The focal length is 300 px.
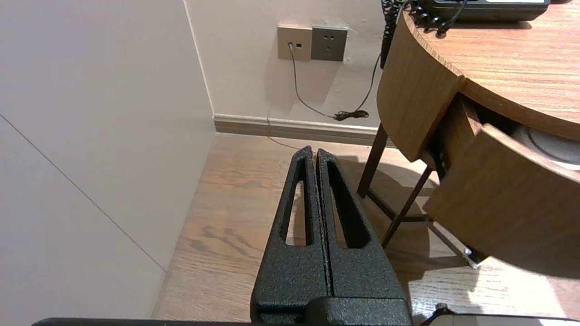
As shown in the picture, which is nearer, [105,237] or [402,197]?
[105,237]

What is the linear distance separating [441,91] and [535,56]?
0.118 metres

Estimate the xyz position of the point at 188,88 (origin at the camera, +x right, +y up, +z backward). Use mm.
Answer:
(-261, 200, -751)

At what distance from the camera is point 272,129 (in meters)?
0.964

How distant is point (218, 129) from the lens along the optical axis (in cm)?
99.0

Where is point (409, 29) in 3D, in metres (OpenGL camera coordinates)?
(0.140, 0.162, -0.345)

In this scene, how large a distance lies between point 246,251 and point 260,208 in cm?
12.7

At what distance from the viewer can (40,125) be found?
35.2 cm

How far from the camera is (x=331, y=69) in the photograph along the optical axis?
2.509 ft

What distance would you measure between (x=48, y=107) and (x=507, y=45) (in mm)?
556

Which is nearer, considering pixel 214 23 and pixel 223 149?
pixel 214 23

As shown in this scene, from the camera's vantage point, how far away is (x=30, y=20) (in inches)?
12.91

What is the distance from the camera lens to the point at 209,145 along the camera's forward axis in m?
0.935

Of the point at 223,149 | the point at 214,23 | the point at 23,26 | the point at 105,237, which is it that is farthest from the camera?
the point at 223,149

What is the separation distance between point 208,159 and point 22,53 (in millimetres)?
622

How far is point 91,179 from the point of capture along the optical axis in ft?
1.454

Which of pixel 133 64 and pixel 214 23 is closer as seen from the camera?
pixel 133 64

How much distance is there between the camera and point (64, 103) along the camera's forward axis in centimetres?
38.2

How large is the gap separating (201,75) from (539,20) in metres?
0.727

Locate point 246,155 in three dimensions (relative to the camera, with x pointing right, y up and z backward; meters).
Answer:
(-0.143, 0.039, -0.947)

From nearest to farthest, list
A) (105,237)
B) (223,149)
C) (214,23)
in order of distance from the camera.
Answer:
1. (105,237)
2. (214,23)
3. (223,149)

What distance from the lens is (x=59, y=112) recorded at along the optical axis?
37.7cm

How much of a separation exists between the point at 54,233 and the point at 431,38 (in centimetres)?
54.0
